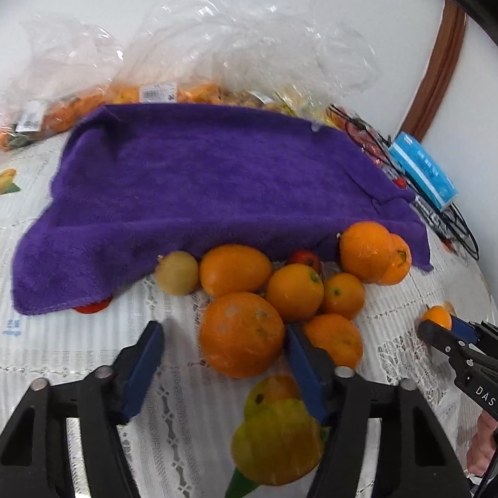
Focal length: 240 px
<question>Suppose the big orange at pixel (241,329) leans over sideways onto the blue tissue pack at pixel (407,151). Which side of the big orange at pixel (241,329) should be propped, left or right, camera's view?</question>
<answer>Right</answer>
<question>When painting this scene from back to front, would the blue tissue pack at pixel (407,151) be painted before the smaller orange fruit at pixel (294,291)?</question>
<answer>Yes</answer>
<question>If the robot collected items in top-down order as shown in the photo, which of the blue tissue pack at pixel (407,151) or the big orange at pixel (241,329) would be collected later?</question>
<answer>The big orange</answer>
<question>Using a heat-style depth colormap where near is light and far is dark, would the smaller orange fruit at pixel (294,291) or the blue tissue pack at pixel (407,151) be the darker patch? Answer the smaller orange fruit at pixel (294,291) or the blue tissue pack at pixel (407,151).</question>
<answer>The blue tissue pack</answer>
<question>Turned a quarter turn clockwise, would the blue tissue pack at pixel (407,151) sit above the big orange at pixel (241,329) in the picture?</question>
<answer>No</answer>
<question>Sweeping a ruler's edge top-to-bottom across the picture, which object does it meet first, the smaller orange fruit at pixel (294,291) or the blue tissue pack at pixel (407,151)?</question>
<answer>The blue tissue pack</answer>
